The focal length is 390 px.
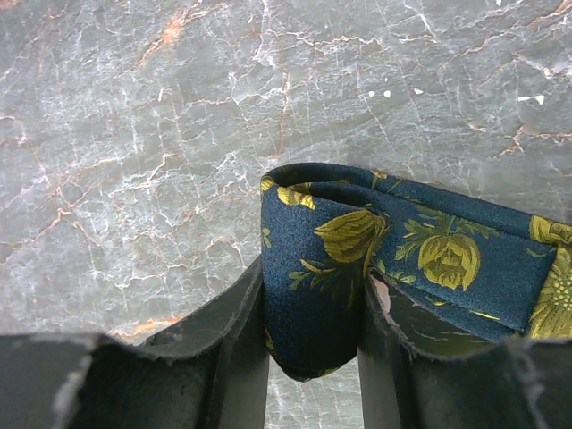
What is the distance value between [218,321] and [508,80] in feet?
0.465

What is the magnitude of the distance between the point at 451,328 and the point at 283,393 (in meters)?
0.149

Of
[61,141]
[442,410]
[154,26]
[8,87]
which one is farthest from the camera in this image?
[8,87]

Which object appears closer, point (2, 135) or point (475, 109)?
point (475, 109)

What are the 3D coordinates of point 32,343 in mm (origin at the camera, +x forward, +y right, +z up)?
(36, -22, -11)

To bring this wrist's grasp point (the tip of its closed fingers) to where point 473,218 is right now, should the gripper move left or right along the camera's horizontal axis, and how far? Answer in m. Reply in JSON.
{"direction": "right", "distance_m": 0.064}

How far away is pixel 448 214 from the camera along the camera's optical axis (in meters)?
0.152

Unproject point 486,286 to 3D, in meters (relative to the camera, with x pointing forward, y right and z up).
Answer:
(0.143, 0.078, -0.028)

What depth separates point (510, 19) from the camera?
145 millimetres

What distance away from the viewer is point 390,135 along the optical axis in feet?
0.558

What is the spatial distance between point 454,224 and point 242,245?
110 millimetres

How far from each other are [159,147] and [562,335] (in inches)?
8.69

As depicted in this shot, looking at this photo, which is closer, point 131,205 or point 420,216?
point 420,216

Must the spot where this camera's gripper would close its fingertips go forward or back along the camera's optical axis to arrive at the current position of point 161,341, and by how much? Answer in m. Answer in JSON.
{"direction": "back", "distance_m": 0.076}

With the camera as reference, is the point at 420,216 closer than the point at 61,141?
Yes

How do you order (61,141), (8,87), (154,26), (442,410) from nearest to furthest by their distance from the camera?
(442,410) → (154,26) → (61,141) → (8,87)

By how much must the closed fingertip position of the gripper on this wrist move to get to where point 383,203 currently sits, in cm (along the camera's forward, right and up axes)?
(1.3, 3.1, 2.4)

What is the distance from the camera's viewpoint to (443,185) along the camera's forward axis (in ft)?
0.524

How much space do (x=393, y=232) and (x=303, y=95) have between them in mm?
81

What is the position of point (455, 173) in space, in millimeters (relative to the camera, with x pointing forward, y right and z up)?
(157, 72, 17)

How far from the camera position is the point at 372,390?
0.085 m

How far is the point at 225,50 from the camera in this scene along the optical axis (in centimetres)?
21.0

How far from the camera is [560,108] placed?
0.452 feet

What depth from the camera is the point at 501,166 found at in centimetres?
14.9

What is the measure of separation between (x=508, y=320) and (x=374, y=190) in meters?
0.073

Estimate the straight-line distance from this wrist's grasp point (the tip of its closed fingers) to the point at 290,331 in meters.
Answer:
0.048

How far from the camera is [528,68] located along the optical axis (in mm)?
142
